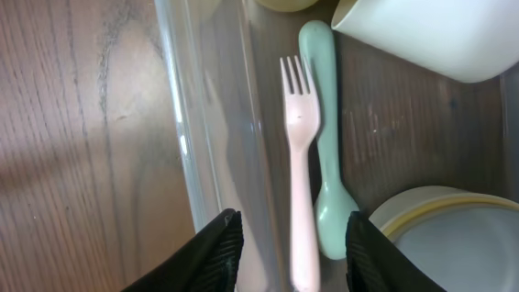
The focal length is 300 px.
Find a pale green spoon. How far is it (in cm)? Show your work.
Position in the image: (335, 206)
Edge pixels: (318, 21), (341, 258)
Size in pixels = √((341 − 318)² + (258 − 21)²) = 238 px
Real size ≈ 15.5 cm
Distance from the camera = focal length × real size ÷ size in pixels = 300 × 15.5 ÷ 238 = 19.5 cm
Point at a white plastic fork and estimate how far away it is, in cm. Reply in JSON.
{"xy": [300, 95], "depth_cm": 18.8}
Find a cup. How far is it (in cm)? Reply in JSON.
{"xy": [455, 15], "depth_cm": 12.7}
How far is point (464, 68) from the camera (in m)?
0.138
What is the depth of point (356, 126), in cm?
20.2
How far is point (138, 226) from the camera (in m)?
0.217
